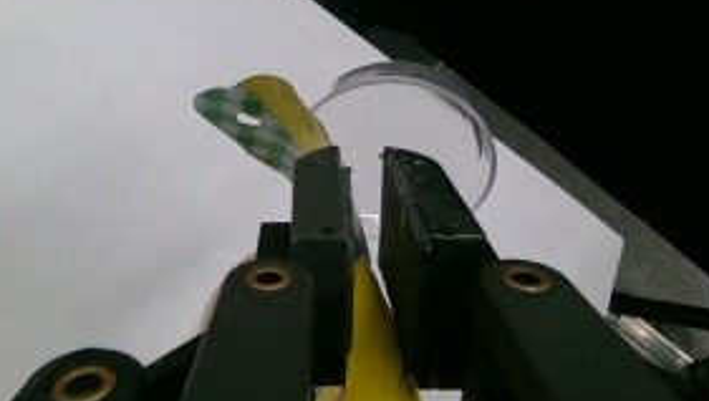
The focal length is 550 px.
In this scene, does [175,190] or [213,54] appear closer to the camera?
[175,190]

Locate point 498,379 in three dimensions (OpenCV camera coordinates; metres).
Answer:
(0.019, 0.024, 0.074)

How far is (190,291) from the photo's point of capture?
0.998 feet

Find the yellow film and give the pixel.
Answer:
(377, 387)

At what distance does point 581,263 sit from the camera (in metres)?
0.457

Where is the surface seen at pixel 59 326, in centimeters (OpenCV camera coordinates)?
(-14.9, 6.4, 26.4)

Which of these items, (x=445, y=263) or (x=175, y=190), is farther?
(x=175, y=190)

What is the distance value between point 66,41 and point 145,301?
192 mm

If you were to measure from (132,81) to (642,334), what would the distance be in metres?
1.447

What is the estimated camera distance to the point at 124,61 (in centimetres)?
36.4

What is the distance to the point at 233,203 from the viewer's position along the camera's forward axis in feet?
1.134

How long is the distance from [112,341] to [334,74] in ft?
0.885

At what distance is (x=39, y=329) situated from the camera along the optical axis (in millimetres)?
260

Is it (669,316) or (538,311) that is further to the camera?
(669,316)

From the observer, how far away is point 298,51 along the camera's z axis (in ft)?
1.457

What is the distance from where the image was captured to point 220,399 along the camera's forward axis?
0.054 metres

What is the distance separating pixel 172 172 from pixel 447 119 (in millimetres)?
201

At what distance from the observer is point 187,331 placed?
293mm
